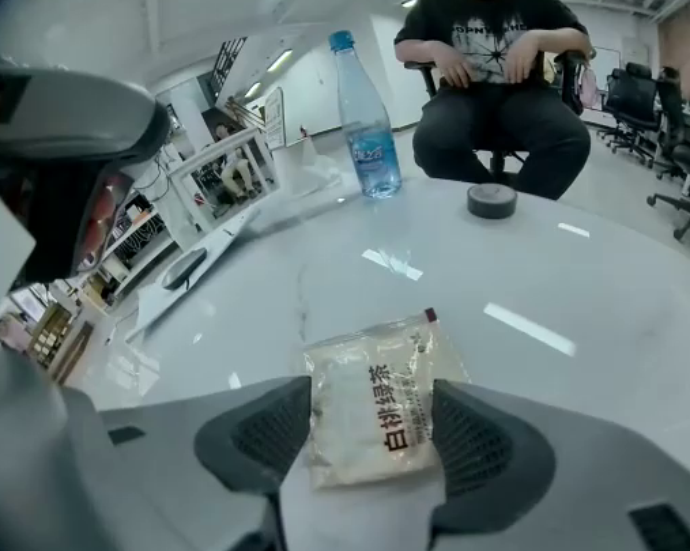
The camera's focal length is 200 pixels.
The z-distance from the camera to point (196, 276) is 30.6 centimetres.
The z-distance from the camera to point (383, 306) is 15.4 centimetres.
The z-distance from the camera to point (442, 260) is 16.7 centimetres.
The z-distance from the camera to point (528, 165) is 40.6 centimetres.
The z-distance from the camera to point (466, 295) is 13.4 centimetres.
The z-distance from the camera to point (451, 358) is 10.5 centimetres.
